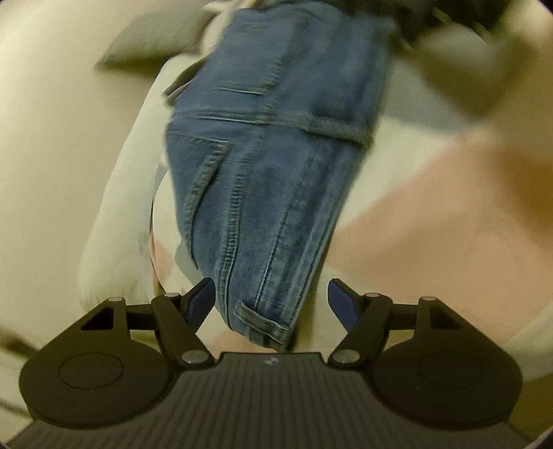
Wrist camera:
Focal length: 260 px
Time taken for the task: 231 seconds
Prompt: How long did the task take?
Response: 231 seconds

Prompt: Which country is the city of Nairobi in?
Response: Nairobi is in Kenya.

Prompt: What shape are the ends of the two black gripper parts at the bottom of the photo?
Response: Rounded

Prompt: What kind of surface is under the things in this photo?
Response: A pale, tan surface

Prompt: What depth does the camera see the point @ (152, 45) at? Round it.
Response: The camera is 70 centimeters from the point @ (152, 45).

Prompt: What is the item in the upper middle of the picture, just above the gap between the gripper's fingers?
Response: A piece of blue denim clothing

